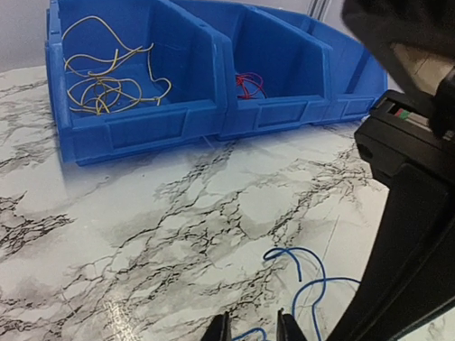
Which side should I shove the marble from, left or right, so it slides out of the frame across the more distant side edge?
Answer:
left
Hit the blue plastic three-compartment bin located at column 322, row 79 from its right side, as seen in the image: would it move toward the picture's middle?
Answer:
yes
